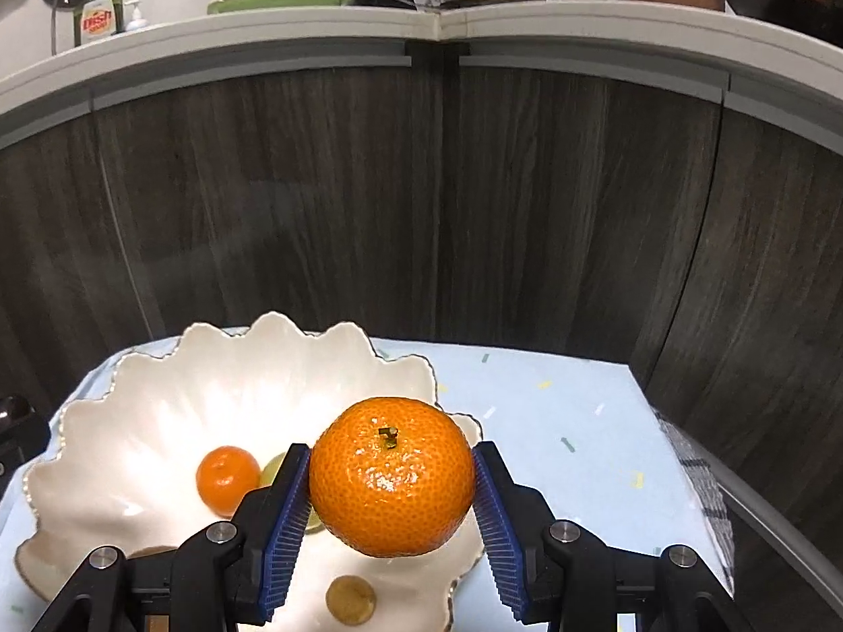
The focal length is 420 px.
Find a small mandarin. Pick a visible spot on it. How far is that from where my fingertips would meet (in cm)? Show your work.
Where the fingertips would meet: pixel (394, 457), depth: about 12.9 cm
Small mandarin: pixel (390, 467), depth: about 9.4 cm
Ahead = object depth - fingertip depth = 9.4 - 12.9 = -3.5 cm
Right of the fingertips: about -0.1 cm
Down from the fingertips: about -0.7 cm
Total distance = sqrt(ahead^2 + right^2 + down^2) = sqrt((-3.5)^2 + (-0.1)^2 + (-0.7)^2) = 3.6 cm
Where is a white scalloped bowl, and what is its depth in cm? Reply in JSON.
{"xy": [267, 389], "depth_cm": 30.7}
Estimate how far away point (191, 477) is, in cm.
26.5
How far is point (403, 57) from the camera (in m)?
0.446
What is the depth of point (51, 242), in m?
0.344
